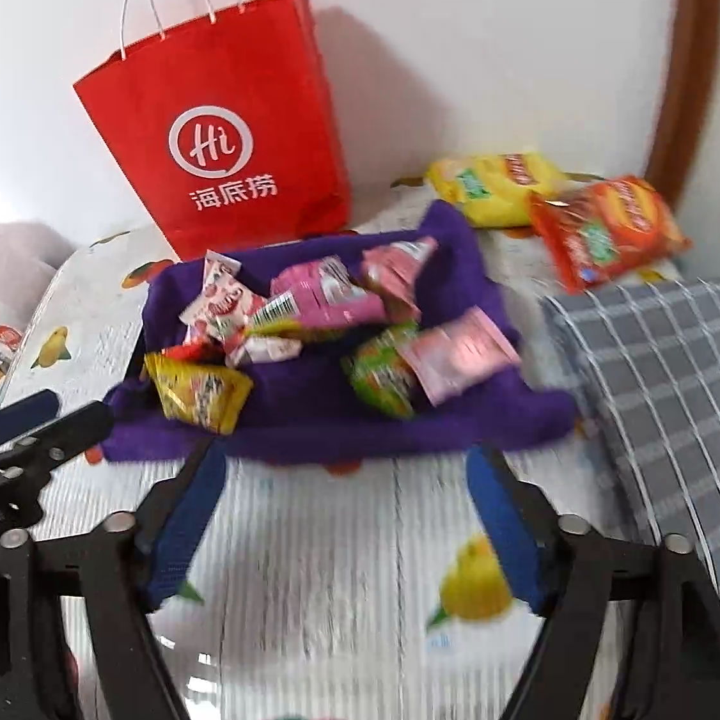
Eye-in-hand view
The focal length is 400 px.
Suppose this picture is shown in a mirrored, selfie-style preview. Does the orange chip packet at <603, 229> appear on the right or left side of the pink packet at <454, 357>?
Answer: left
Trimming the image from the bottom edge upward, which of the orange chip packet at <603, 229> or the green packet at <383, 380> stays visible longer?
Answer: the orange chip packet
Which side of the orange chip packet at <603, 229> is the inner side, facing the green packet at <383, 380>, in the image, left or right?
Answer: left
